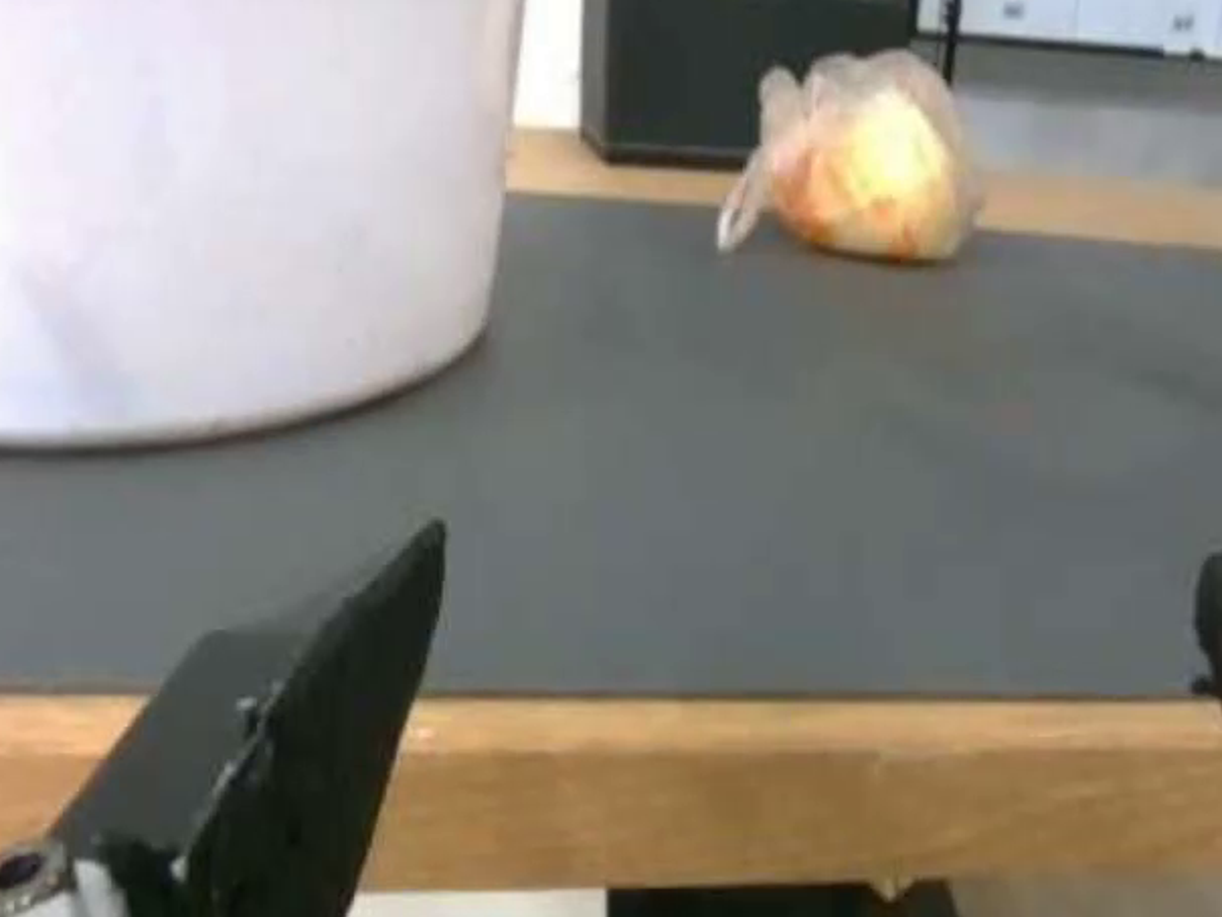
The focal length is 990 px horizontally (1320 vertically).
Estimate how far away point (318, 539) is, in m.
0.221
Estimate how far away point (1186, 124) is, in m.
3.034
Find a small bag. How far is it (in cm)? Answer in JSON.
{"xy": [864, 154], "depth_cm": 44.7}
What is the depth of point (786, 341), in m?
0.363
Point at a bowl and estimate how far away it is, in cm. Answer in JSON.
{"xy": [158, 154], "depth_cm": 21.1}
